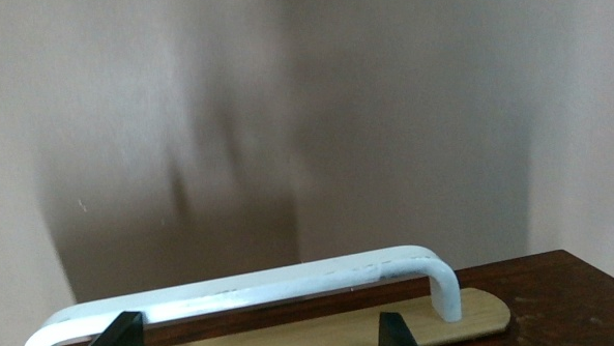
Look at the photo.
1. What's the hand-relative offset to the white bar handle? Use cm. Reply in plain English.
The TCP reaches the white bar handle after a tool-frame translation of 0.2 cm right, 1.8 cm up and 0.6 cm back.
